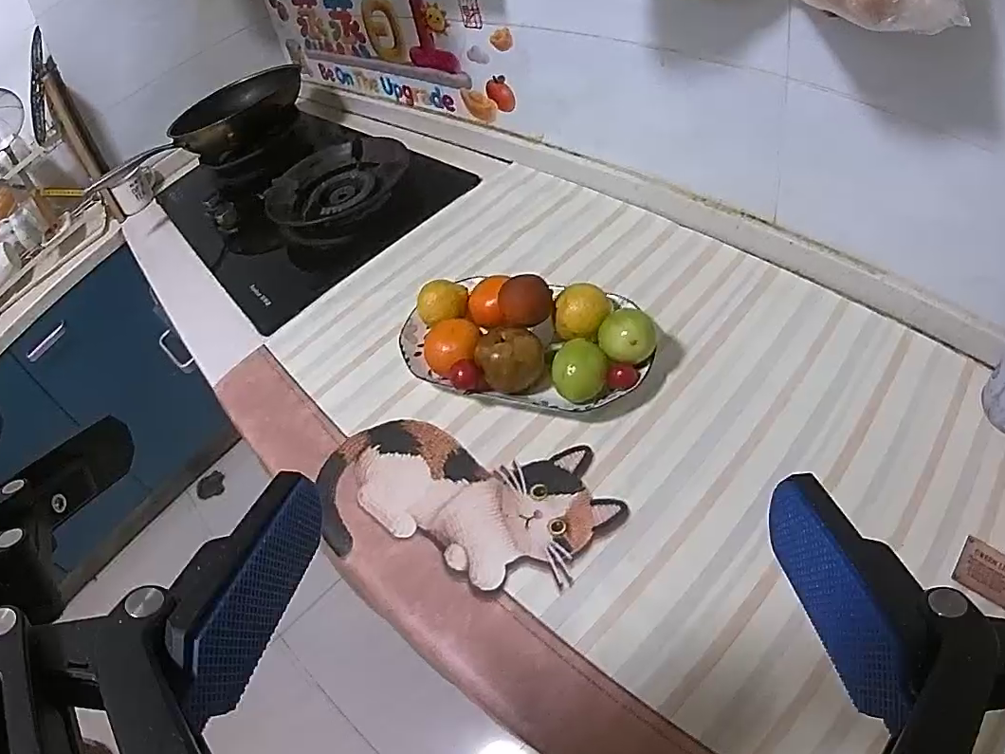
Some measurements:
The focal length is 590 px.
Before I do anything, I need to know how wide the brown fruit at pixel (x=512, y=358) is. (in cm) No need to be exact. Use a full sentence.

For the brown fruit at pixel (x=512, y=358), the width is 6 centimeters.

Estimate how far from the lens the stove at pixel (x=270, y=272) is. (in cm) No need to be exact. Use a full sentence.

From the viewpoint of this photo, the stove at pixel (x=270, y=272) is 81 centimeters away.

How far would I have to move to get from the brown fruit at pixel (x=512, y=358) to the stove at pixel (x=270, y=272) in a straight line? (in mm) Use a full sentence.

The segment joining the brown fruit at pixel (x=512, y=358) and the stove at pixel (x=270, y=272) has a length of 474 millimeters.

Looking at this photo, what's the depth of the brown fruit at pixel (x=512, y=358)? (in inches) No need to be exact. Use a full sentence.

The distance from the camera to the brown fruit at pixel (x=512, y=358) is 22 inches.

